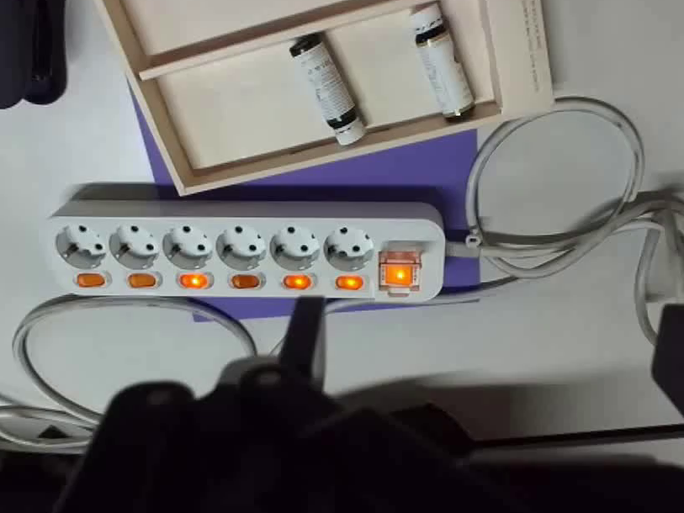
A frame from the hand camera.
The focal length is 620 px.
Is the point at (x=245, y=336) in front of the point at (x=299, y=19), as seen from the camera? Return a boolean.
False
